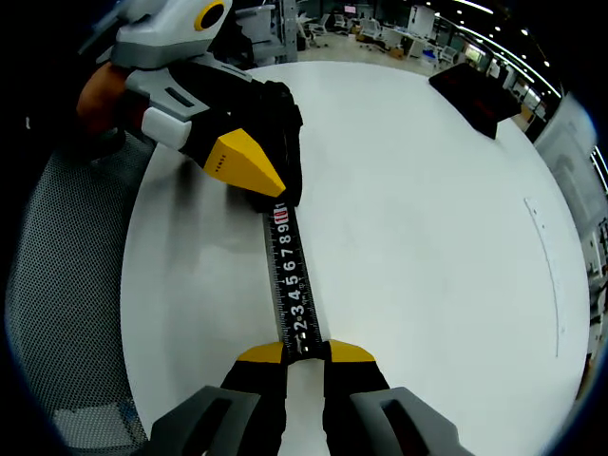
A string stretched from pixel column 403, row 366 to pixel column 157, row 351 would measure 19.7 centimetres.
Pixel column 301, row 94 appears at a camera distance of 24.6 centimetres.
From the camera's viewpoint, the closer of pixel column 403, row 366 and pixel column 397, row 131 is pixel column 403, row 366.
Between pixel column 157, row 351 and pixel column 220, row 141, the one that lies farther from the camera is pixel column 157, row 351.
